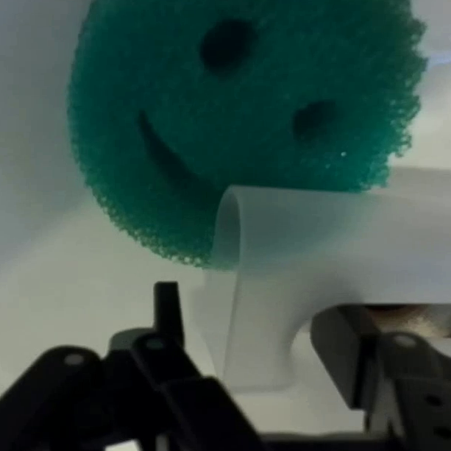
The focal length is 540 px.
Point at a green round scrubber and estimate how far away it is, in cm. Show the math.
Pixel: (245, 79)
Endpoints: (69, 122), (410, 122)
Span in the image = 410 - 69 = 341 px
Real span: about 9.4 cm
Distance = focal length * real span / span in the image = 540 * 9.4 / 341 = 14.9 cm
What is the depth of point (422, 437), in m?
0.086
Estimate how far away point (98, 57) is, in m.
0.135
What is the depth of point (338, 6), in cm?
13.3
